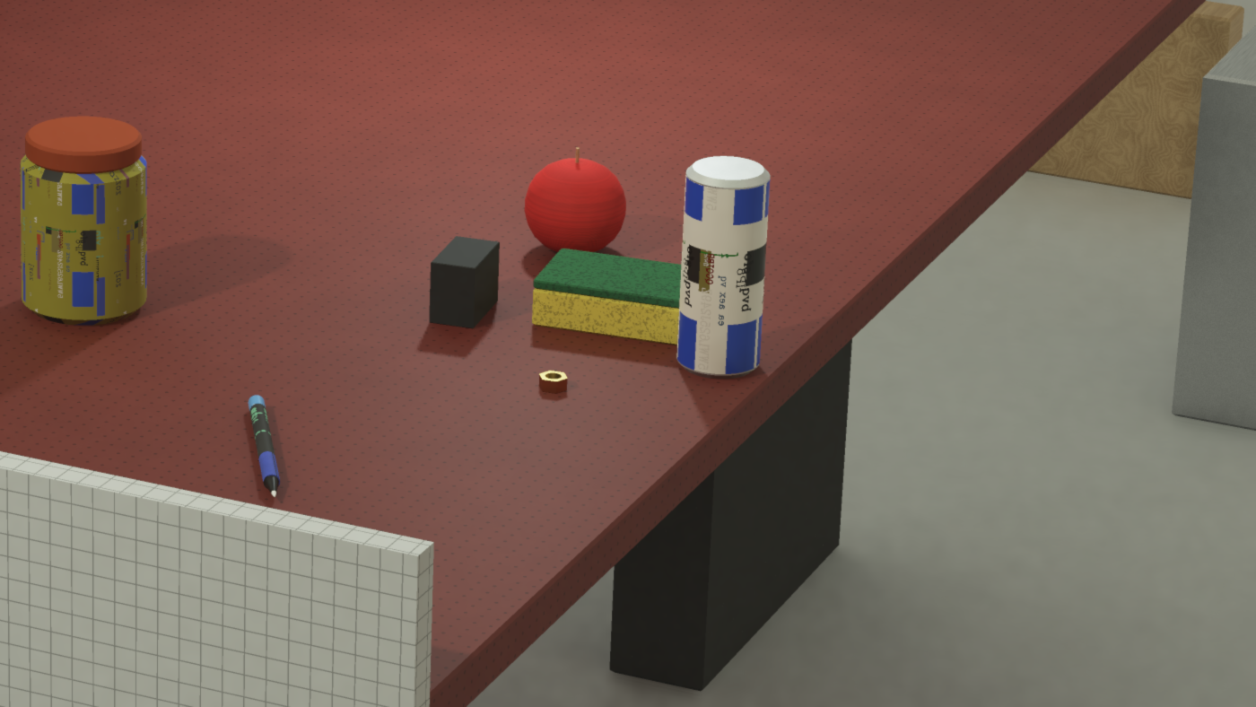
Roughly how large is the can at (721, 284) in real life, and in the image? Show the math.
Physical size ≈ 14.1 cm
Edges: (717, 378), (728, 156)
Size in the image = sqrt((728 - 717)^2 + (378 - 156)^2) = 222 px
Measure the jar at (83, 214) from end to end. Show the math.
Physical size ≈ 13.5 cm
Edges: (83, 117), (83, 325)
Size in the image = 325 - 117 = 208 px
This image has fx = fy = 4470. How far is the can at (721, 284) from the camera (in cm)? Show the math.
Distance = focal length * physical size / size in the image = 4470 * 14.1 / 222 = 283.9 cm
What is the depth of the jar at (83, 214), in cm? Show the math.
Distance = focal length * physical size / size in the image = 4470 * 13.5 / 208 = 290.1 cm
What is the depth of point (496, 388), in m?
2.808
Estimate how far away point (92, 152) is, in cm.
283.6
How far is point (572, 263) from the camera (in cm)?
293.1
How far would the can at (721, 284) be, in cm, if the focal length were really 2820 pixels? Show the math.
Distance = focal length * physical size / size in the image = 2820 * 14.1 / 222 = 179.1 cm
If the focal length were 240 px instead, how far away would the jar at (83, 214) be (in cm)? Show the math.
Distance = focal length * physical size / size in the image = 240 * 13.5 / 208 = 15.6 cm
